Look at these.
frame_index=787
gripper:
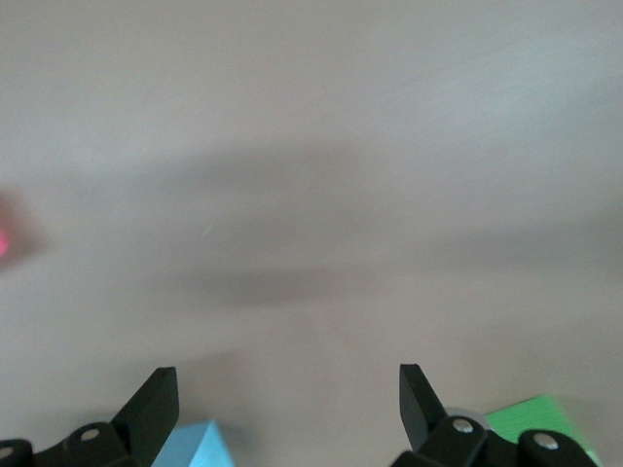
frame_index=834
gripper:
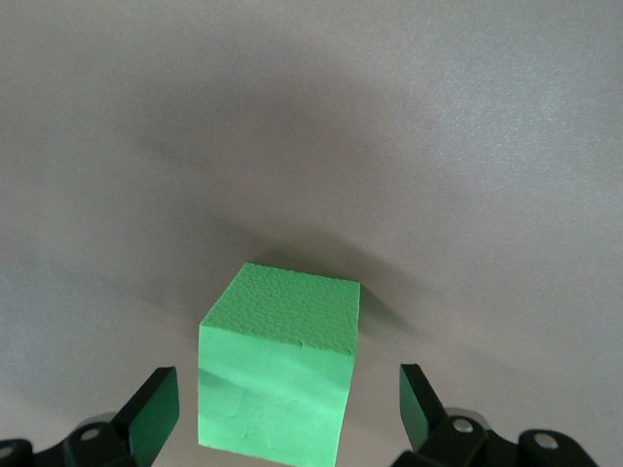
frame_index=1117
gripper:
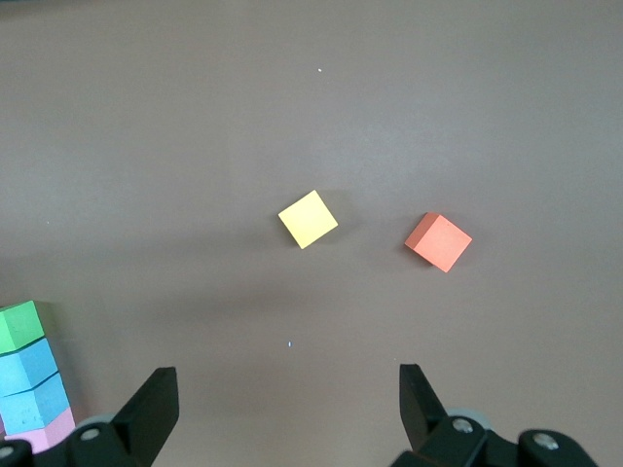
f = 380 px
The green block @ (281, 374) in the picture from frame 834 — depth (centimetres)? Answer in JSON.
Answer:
{"answer_cm": 14.0}
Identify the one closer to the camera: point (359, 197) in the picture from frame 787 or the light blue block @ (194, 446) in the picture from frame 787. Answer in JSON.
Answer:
{"answer": "point (359, 197) in the picture from frame 787"}
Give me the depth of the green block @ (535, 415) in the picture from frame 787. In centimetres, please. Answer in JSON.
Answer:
{"answer_cm": 30.6}
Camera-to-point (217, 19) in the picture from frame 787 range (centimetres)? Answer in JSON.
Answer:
{"answer_cm": 26.9}
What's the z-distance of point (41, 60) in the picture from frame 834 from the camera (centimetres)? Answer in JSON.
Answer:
{"answer_cm": 17.2}
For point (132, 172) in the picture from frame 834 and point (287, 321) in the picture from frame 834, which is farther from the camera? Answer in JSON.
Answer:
{"answer": "point (132, 172) in the picture from frame 834"}
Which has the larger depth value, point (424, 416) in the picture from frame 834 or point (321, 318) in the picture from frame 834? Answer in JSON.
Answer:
{"answer": "point (321, 318) in the picture from frame 834"}
